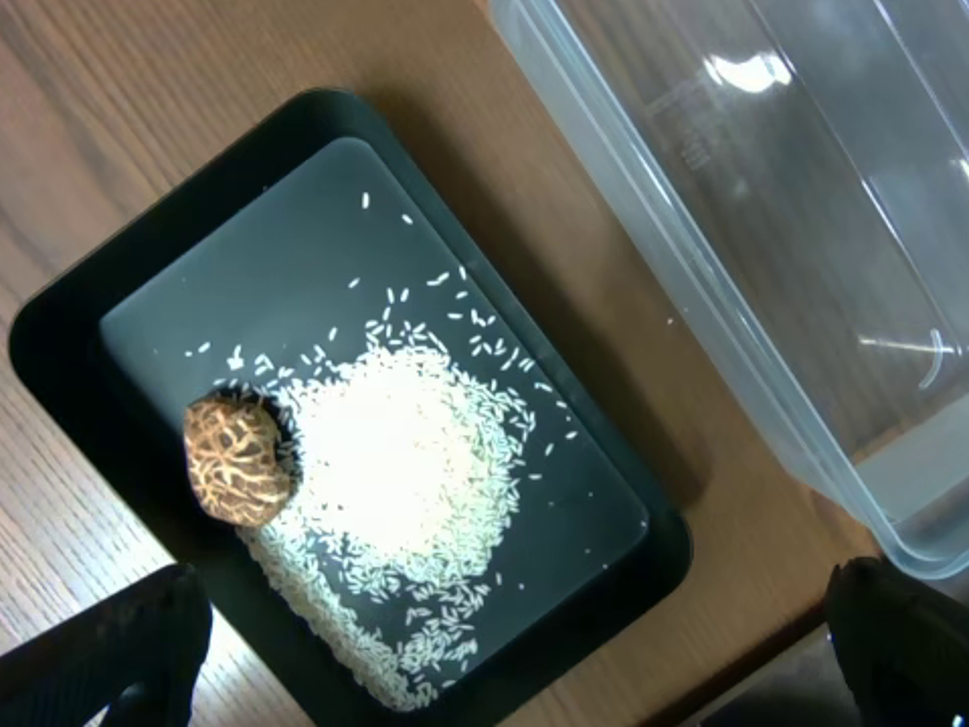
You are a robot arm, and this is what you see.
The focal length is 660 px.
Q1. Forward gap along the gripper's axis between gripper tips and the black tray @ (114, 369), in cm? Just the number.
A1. 20.9

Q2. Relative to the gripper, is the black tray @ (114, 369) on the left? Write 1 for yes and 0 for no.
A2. 1

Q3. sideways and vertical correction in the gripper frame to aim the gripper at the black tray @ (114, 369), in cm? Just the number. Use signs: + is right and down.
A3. (-19.5, 6.8)

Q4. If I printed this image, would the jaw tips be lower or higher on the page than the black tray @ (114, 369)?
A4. lower

